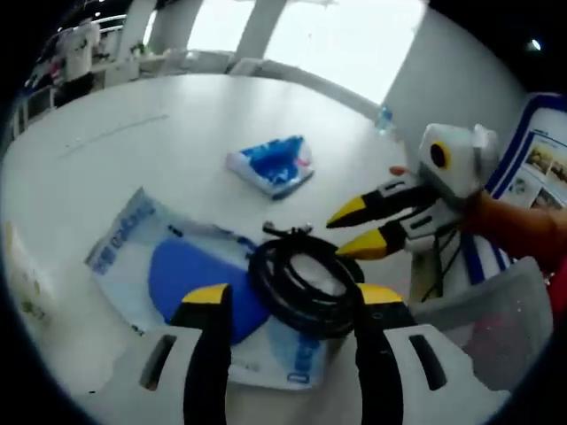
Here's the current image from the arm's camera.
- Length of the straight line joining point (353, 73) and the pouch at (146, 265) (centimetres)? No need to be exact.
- roughly 244cm
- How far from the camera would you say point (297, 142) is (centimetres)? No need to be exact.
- roughly 31cm
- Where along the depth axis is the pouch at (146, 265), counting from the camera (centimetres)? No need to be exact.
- roughly 12cm
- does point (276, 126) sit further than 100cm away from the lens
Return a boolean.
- false
